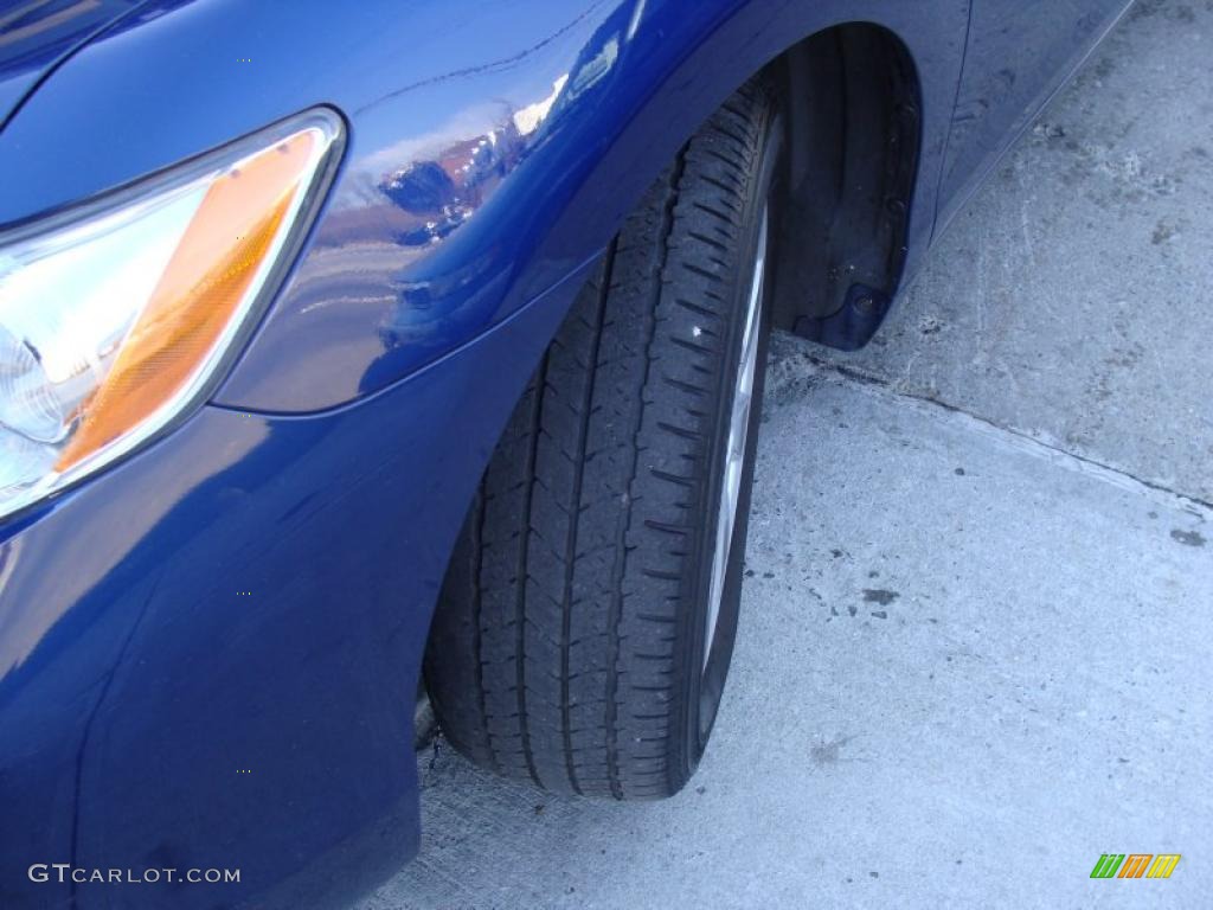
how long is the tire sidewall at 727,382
0.59m.
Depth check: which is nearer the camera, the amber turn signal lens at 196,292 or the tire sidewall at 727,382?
The amber turn signal lens.
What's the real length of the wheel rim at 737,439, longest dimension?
0.44m.
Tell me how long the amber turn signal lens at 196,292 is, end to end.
0.26m.
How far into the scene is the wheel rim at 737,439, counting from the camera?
1.90m.
